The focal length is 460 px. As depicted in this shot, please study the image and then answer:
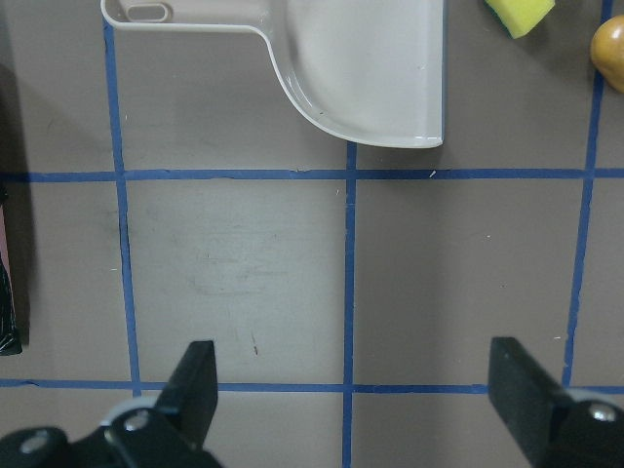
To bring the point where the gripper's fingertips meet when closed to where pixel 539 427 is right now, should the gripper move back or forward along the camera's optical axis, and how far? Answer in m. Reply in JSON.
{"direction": "back", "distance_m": 0.048}

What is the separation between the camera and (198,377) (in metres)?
0.122

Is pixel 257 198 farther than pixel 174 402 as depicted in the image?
Yes

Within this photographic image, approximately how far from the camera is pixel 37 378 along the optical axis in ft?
1.706

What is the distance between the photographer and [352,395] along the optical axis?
51.0cm

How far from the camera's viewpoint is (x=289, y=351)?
0.503 metres

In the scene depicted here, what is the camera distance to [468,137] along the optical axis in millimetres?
456

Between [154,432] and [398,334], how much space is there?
0.426 metres

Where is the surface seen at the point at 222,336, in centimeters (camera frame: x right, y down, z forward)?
(-10.7, 11.5, 50.2)

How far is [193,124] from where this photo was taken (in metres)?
0.462

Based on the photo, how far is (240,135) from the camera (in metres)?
0.462

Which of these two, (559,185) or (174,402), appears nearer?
(174,402)

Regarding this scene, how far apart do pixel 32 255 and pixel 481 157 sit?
0.486 m

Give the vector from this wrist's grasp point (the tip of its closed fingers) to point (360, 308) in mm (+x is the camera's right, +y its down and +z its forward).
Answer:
(32, 43, 332)

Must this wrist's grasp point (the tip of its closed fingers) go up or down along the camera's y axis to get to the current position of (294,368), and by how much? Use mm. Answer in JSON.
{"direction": "down", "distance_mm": 112}

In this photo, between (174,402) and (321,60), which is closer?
(174,402)

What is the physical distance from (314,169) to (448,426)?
12.77 inches

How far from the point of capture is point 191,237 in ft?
1.586

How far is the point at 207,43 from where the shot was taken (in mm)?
447

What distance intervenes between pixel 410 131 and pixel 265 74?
0.154 metres

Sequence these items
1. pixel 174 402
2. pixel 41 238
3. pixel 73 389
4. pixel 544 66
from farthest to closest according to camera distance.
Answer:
pixel 73 389
pixel 41 238
pixel 544 66
pixel 174 402

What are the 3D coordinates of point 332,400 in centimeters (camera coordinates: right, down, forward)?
(1.5, 18.8, 51.2)

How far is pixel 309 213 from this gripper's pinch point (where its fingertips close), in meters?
0.321

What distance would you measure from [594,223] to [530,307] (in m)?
0.107

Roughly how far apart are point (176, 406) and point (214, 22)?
1.154 ft

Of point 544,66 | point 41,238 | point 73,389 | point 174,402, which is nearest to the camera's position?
point 174,402

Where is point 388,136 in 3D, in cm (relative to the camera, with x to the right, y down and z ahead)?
(6.8, -9.5, 45.2)
